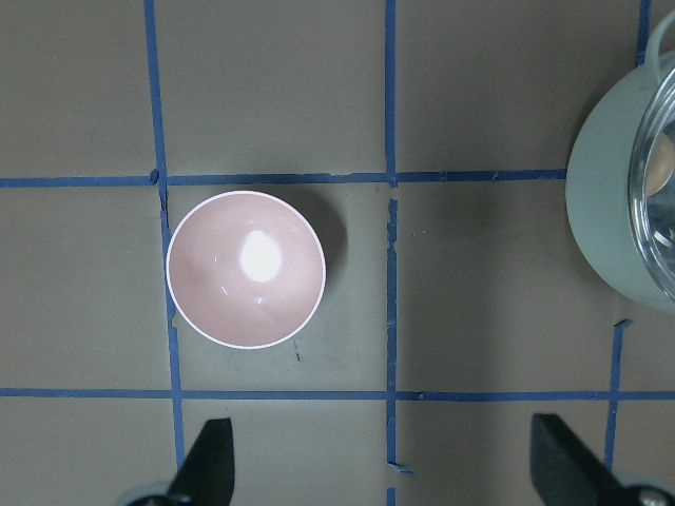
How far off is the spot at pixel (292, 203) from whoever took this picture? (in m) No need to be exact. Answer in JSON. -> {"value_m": 0.51}
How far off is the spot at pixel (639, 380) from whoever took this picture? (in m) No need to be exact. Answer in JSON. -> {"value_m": 0.52}
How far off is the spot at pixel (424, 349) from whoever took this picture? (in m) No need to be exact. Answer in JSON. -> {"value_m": 0.53}
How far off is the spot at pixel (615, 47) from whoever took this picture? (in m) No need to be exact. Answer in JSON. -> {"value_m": 0.47}
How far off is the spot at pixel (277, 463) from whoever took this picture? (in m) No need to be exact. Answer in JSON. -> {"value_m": 0.56}
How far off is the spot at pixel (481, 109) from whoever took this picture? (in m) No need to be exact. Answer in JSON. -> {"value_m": 0.49}
